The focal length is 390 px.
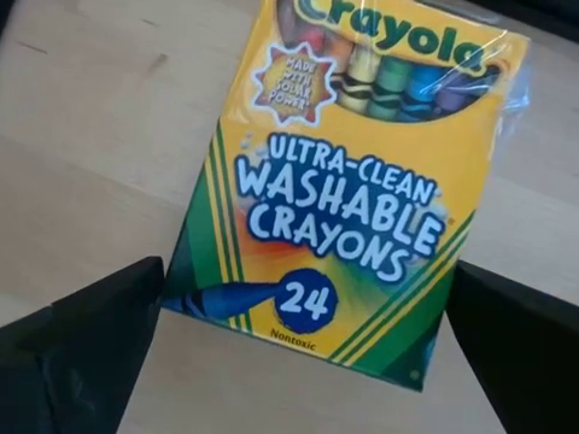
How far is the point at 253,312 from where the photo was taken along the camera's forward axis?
99 mm

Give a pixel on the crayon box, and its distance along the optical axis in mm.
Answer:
(348,194), 101 mm

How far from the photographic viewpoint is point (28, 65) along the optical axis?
12.7 cm

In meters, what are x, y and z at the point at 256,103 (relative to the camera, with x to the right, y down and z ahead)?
(-0.009, -0.030, 0.102)

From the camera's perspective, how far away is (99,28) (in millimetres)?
129

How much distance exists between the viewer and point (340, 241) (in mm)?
100

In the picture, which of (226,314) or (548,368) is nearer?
(548,368)

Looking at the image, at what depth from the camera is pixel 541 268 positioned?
13.6cm

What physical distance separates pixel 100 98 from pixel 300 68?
71 millimetres

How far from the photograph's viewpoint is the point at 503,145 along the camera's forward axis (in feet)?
0.449

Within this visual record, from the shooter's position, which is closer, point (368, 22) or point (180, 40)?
point (368, 22)

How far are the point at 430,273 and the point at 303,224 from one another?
0.034 m

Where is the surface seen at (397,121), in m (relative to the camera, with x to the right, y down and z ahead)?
(0.028, -0.025, 0.103)

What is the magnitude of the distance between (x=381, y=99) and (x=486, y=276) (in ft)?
0.167

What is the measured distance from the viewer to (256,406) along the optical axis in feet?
0.415

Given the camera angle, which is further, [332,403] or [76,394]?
[332,403]

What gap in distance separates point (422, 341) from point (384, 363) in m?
0.011

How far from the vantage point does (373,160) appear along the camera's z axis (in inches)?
4.00
